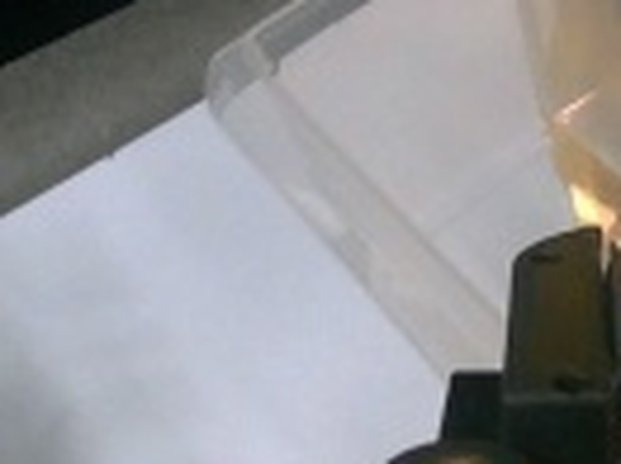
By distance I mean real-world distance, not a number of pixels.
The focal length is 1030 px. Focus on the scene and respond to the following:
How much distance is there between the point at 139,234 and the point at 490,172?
0.221 metres

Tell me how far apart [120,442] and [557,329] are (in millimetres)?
348

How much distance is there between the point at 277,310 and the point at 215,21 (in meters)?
1.028

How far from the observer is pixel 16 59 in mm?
1441

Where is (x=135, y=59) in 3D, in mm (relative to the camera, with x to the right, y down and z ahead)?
(-213, -220, 1406)

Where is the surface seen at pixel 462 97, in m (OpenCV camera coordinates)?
(0.040, -0.035, 0.267)

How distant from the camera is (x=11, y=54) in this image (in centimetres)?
143.3

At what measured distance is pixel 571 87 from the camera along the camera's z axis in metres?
0.260

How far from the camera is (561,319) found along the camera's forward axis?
0.087m

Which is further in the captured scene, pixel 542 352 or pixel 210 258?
pixel 210 258

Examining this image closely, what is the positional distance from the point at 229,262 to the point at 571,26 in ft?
0.790

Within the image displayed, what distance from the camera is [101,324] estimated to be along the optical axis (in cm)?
45.1

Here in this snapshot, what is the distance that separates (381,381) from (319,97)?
0.180 metres

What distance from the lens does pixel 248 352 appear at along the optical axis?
0.419 meters

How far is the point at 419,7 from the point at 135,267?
25.4 cm

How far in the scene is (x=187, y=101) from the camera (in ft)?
4.336

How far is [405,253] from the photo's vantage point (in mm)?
175

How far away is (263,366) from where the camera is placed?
0.413m

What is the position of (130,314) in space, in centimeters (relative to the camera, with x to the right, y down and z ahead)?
(-7.1, 3.4, 44.8)
